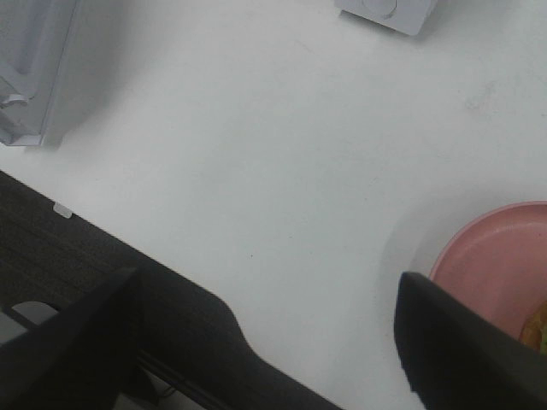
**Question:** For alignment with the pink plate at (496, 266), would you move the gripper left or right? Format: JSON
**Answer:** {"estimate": "right"}

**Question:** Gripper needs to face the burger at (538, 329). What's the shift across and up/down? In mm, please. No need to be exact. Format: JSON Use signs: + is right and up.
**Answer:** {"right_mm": 196, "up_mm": -136}

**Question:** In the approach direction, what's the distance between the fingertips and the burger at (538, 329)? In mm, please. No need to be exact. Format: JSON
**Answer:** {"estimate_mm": 152}

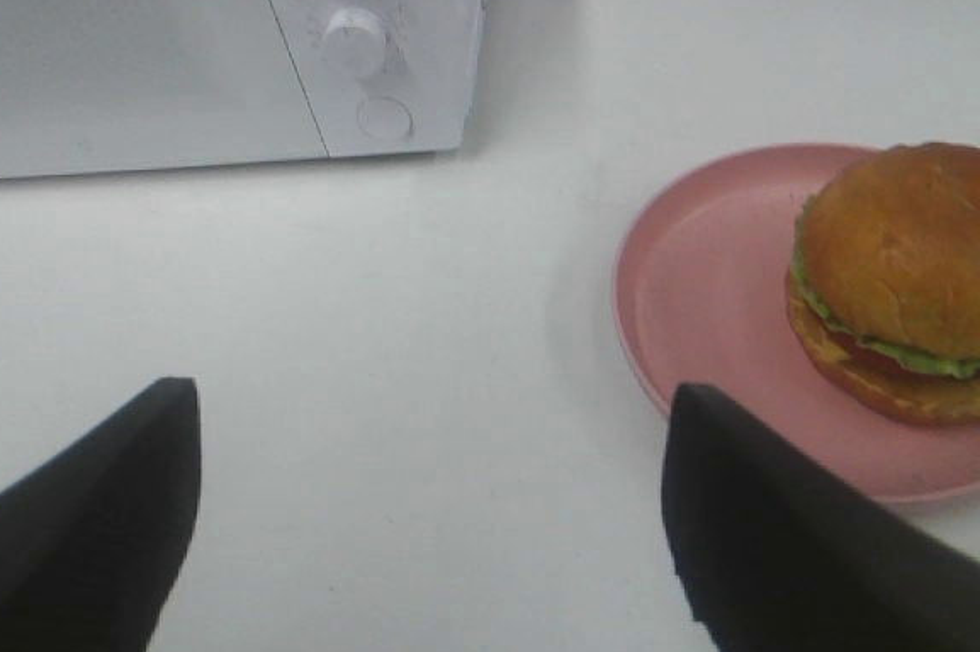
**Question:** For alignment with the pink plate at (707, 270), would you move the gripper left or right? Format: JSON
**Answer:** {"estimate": "right"}

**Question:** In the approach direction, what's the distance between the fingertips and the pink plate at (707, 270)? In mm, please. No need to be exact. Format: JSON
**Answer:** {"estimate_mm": 312}

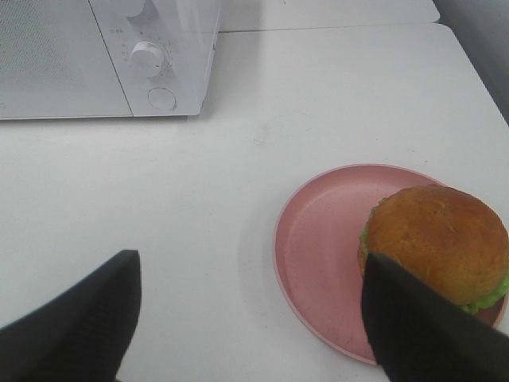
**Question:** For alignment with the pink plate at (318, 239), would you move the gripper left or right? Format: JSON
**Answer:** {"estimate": "right"}

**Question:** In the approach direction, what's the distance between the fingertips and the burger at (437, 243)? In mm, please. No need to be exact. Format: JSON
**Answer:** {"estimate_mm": 138}

